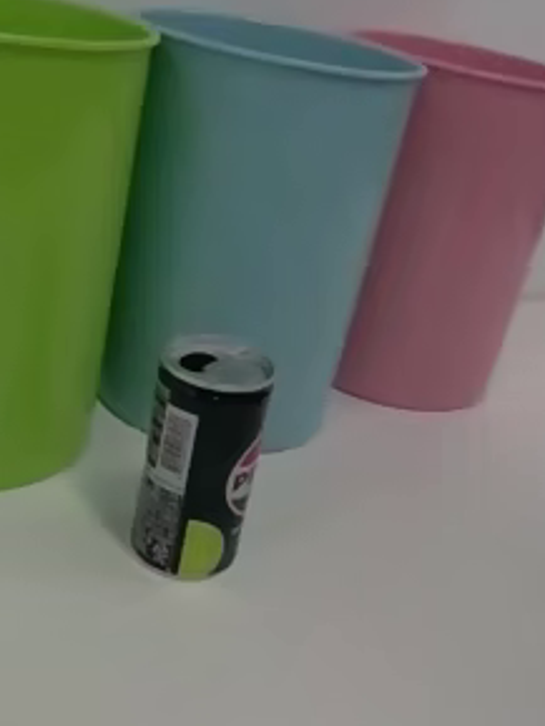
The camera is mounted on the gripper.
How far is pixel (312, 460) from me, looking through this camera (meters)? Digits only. 0.592
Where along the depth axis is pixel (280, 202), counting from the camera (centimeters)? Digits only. 51.4
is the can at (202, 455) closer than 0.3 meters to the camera no
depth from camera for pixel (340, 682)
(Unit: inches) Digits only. 16.0
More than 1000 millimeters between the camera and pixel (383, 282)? no
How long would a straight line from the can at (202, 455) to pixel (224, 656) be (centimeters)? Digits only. 8.6
